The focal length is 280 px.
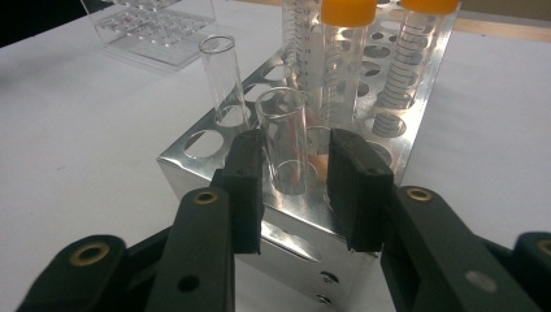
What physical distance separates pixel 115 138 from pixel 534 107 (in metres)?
0.37

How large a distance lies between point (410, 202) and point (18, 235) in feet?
0.80

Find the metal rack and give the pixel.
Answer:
[215,167]

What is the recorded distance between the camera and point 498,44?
1.058 feet

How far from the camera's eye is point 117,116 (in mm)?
280

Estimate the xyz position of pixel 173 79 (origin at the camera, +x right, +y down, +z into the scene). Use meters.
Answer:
(-0.116, -0.086, 0.321)

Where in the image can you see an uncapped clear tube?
(286, 139)

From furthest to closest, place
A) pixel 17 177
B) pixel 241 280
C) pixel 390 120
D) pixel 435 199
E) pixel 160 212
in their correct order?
pixel 17 177 → pixel 160 212 → pixel 241 280 → pixel 390 120 → pixel 435 199

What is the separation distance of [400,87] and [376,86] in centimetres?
2.1

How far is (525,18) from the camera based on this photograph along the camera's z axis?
1.16 meters

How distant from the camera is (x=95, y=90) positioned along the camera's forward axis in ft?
1.04

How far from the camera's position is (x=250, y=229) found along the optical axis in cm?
7.9

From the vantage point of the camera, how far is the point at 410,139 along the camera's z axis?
12.7 centimetres

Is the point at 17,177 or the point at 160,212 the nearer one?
the point at 160,212

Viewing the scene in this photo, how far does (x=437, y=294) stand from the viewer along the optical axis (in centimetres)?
5.1

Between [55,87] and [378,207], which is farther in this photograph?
[55,87]

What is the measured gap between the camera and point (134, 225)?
19.0 cm

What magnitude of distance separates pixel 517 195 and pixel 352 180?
7.00 inches

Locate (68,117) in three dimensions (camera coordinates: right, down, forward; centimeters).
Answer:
(-20.9, -3.9, 28.3)
